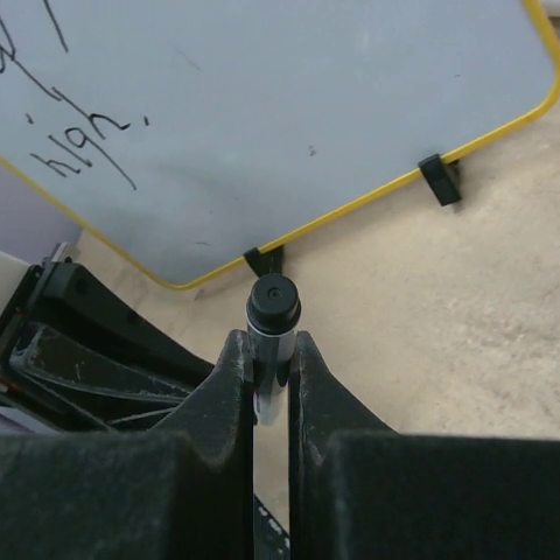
Q: For the short black cap at 274,300 to reach the board at 209,121, which depth direction relative to the camera is needed: farther or closer?
(A) farther (B) closer
A: A
Q: On screen, relative to the short black cap at 274,300, is the board at 209,121 up or down?
(A) down (B) up
A: B
